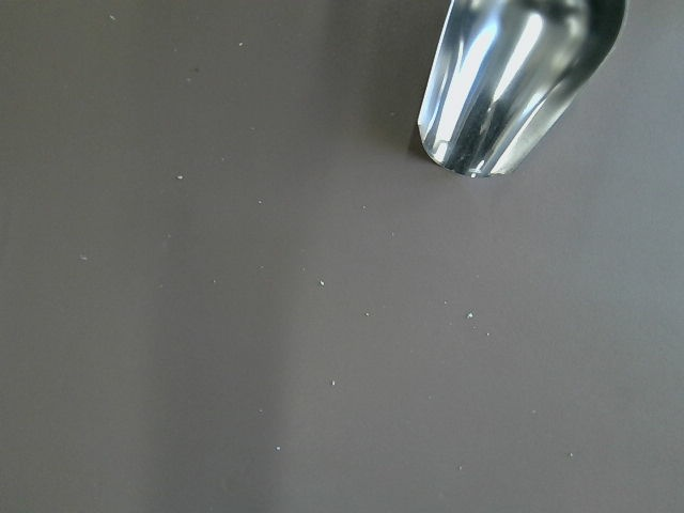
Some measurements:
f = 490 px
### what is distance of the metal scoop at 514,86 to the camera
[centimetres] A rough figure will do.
30

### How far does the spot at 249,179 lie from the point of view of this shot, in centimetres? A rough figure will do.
33

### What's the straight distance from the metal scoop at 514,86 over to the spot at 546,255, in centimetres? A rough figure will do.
11

